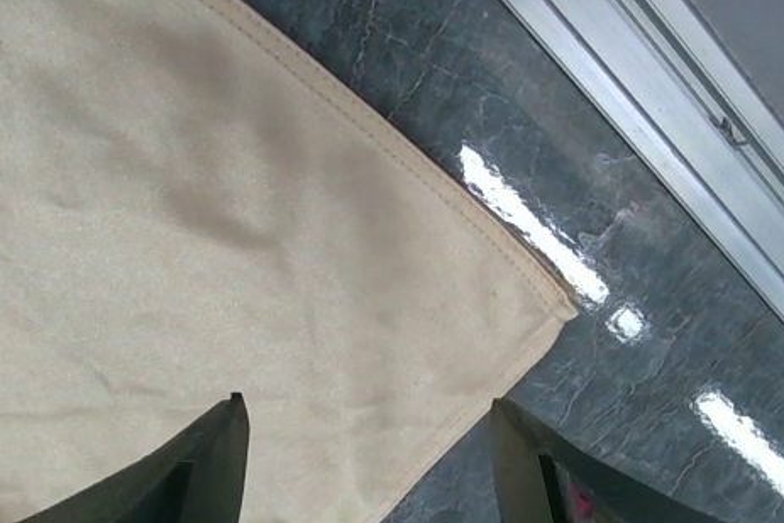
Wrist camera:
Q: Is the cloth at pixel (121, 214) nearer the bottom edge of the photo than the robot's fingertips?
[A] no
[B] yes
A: A
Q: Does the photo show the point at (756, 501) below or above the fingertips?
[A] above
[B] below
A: B
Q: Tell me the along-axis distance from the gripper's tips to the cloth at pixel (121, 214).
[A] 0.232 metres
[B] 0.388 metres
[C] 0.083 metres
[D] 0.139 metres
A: C
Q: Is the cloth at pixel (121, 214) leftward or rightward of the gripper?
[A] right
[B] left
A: B
